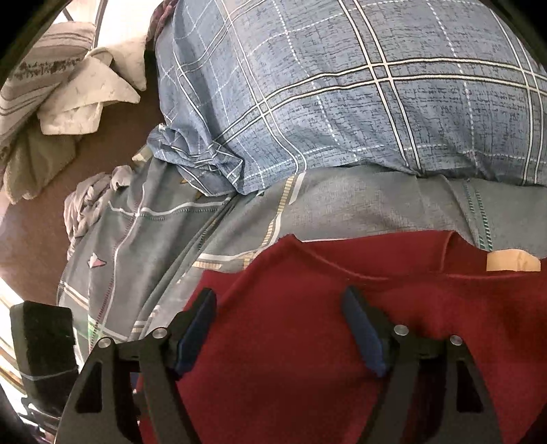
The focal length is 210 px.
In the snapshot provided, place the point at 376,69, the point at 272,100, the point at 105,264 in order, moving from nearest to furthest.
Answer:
the point at 376,69, the point at 272,100, the point at 105,264

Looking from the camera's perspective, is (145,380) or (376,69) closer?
(145,380)

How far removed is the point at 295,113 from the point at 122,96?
421 mm

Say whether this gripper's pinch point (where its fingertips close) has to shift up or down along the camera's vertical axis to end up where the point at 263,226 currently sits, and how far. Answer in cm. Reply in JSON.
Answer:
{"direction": "up", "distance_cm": 3.8}

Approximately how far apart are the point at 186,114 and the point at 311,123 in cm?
24.8

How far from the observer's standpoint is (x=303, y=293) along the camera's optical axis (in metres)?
0.123

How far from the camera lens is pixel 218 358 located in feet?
0.341

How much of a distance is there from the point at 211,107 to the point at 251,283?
296mm

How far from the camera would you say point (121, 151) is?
1.270 ft

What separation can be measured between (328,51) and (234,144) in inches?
8.06

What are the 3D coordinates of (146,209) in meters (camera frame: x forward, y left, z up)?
(0.297, 0.210, 0.030)

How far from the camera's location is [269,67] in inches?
7.81

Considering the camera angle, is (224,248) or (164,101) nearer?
(224,248)

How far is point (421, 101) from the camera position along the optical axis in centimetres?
12.7

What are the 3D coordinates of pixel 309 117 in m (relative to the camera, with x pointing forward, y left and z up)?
(0.205, -0.039, 0.122)

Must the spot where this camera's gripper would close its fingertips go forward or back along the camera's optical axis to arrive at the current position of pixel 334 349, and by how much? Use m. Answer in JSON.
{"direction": "back", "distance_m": 0.040}

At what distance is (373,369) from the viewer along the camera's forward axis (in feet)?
0.204

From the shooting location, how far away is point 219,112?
290mm

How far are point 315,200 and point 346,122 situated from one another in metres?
0.090

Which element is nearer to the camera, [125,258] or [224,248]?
[224,248]

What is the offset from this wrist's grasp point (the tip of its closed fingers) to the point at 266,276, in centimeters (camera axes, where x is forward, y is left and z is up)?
(1.1, 0.6, 0.4)

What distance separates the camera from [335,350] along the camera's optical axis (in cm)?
8.9

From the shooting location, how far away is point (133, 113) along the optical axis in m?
0.371

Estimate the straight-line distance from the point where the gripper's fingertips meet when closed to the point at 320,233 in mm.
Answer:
68

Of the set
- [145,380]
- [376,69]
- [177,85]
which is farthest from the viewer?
[177,85]

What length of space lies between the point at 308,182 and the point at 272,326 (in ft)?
0.542

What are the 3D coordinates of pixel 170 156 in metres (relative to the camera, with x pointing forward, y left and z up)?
(0.339, 0.193, 0.133)
